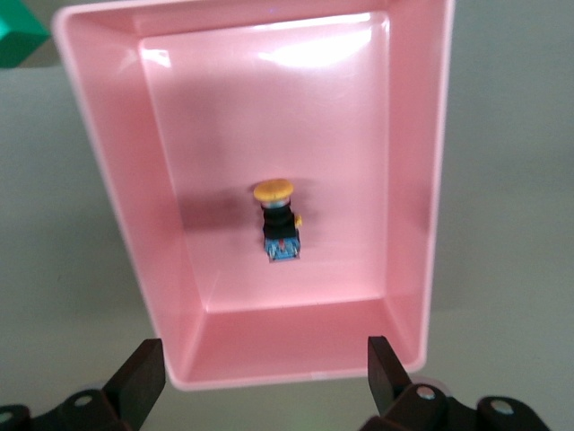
The pink tray at pixel (422, 180) is how far from the camera?
A: 0.149 m B: 0.265 m C: 0.471 m D: 0.084 m
Answer: B
Has the spot at pixel (447, 377) got more than 0.7 m of space between it and the camera?
A: No B: Yes
Answer: A
In the actual world, the spot at pixel (447, 377) is how far from the pink tray at pixel (422, 180)?
A: 0.333 m B: 0.629 m C: 0.176 m D: 1.187 m
Answer: A
Farther one, the spot at pixel (155, 186) or the spot at pixel (411, 401)?
A: the spot at pixel (411, 401) B: the spot at pixel (155, 186)
Answer: B
Would you say the button at pixel (279, 219) sits under 0.46 m away from the camera?
A: Yes B: No
Answer: A
Can you tell how far the spot at pixel (80, 109) is from the camera?
A: 0.106 m B: 0.221 m C: 0.153 m D: 0.319 m
Answer: D
How far into the scene is the spot at pixel (387, 354), counting from the camera?
A: 0.130 m B: 0.253 m
Answer: A
